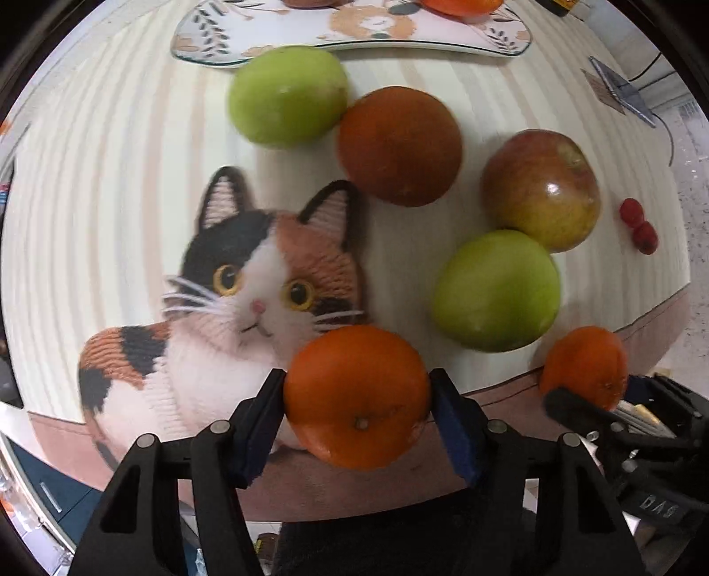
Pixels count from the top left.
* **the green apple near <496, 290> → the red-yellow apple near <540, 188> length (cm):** 4.8
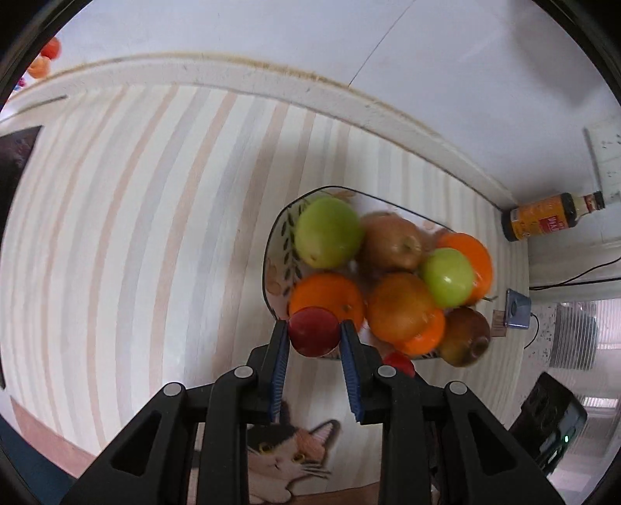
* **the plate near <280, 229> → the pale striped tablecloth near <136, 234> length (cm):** 13.9
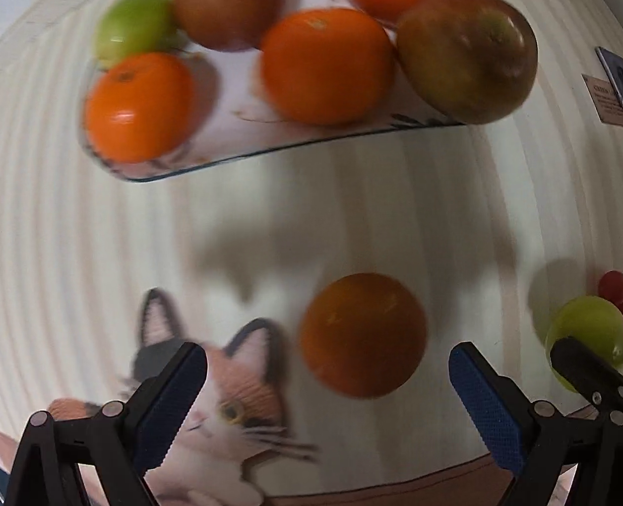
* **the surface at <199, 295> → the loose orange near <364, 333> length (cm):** 9.8
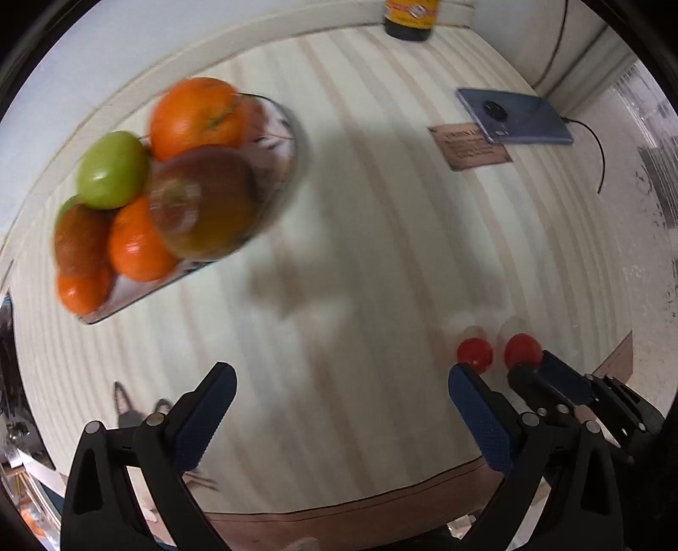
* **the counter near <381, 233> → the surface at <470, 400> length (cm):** 12.6
